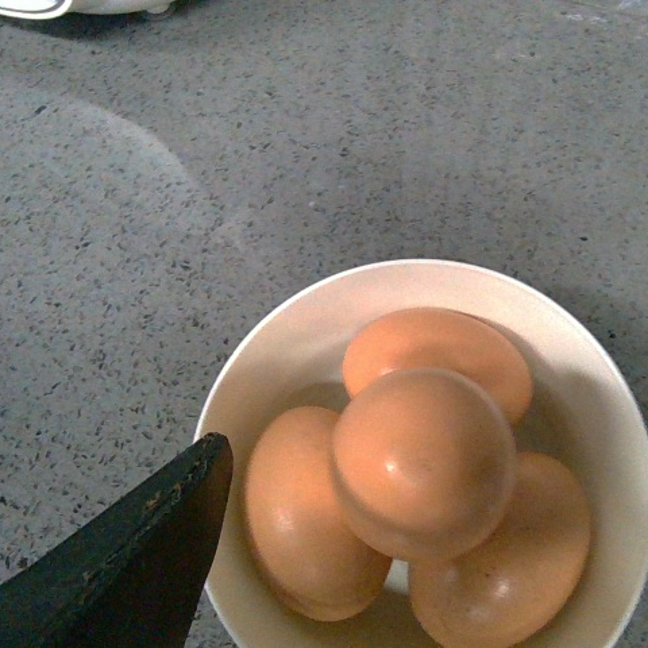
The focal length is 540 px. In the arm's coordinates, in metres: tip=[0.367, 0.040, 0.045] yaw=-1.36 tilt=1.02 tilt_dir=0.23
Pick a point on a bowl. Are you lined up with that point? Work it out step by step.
Bowl: at (582, 419)
Going straight down, the gripper lands at: (438, 451)
Offset right in the picture ≈ 0.043 m
Offset up in the picture ≈ 0.023 m
Picture right, in the arm's axes = (cos(yaw), sin(yaw)) = (cos(-1.36), sin(-1.36)) = (0.209, -0.978)
Picture up, in the arm's axes = (-sin(yaw), cos(yaw)) = (0.978, 0.209)
Move = offset right × picture right + offset up × picture up = 0.043 × (0.209, -0.978) + 0.023 × (0.978, 0.209) = (0.031, -0.037) m
New position = tip + move = (0.367, 0.040) + (0.031, -0.037) = (0.398, 0.003) m
Distance to move = √(0.031² + (-0.037)²) = 0.048 m
Lined up (within 0.02 m)? 0.048 ≥ 0.02, so no
